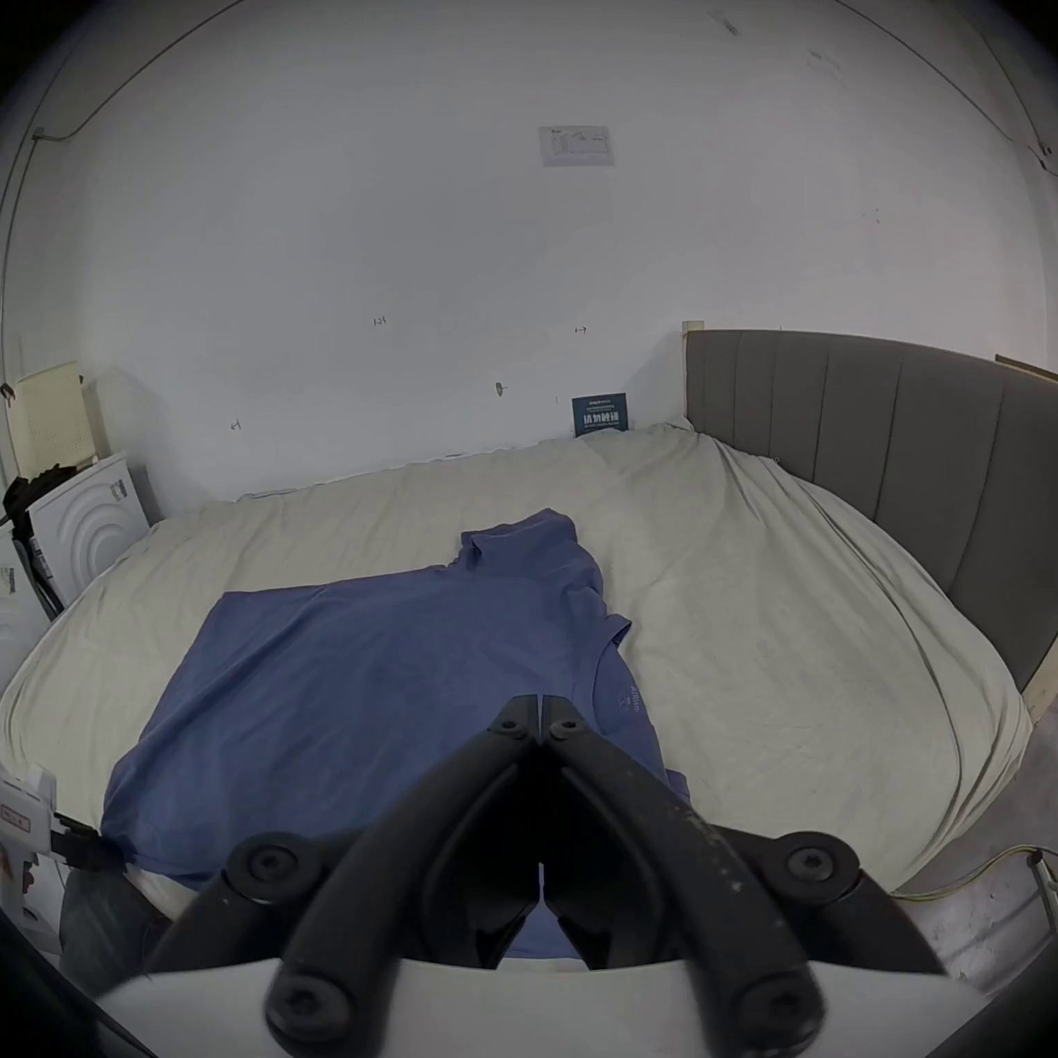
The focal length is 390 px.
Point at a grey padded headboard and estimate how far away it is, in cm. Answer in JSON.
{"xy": [797, 398], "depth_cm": 57.9}
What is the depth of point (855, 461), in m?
0.462
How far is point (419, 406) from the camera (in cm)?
113.9
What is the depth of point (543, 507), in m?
0.697
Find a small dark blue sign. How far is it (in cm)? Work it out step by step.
Position in the image: (595, 413)
Edge pixels: (574, 417), (627, 411)
Size in the image = sqrt((627 - 574)^2 + (417 - 411)^2) = 53 px
True size: about 17.3 cm
Distance = focal length * true size / size in the image = 390 * 17.3 / 53 = 127.3 cm
